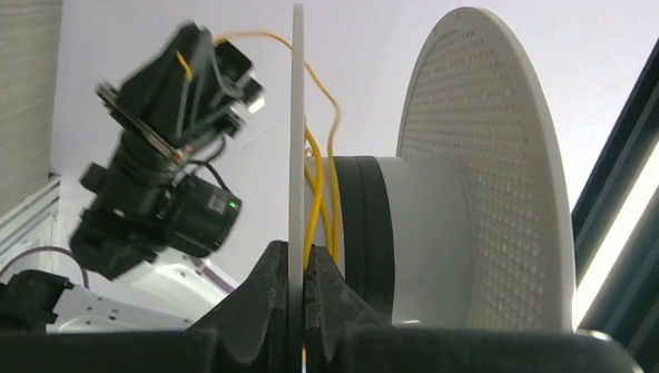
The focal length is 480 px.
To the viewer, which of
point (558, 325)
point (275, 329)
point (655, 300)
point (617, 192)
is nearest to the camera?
point (275, 329)

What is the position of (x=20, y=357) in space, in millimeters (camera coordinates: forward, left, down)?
(31, 21, 12)

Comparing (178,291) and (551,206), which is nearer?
(551,206)

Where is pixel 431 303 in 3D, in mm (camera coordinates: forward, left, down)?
(180, -37, 43)

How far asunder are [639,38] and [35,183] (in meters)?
1.013

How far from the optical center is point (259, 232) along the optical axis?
0.884 meters

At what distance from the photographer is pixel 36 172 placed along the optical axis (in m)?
0.741

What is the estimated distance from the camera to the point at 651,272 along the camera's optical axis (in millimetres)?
2177

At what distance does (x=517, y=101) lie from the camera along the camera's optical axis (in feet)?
0.462

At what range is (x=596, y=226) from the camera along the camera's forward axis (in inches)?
97.40

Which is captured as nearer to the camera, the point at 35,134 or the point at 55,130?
the point at 35,134

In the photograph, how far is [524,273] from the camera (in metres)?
0.135

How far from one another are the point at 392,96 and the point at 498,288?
0.687 m

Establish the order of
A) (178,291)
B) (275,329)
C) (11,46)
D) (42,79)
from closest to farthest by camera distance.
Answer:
1. (275,329)
2. (178,291)
3. (11,46)
4. (42,79)

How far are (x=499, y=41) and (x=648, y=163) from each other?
2.470 meters

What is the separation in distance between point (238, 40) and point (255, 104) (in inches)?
13.24

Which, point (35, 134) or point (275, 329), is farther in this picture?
point (35, 134)

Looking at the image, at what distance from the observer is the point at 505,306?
148 mm

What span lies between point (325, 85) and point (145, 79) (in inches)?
20.11

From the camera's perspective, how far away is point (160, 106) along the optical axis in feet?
1.030

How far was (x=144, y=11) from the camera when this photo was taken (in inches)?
28.89

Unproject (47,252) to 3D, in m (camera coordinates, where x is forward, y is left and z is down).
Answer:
(0.846, 0.516, 0.120)

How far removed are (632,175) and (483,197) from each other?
2629mm
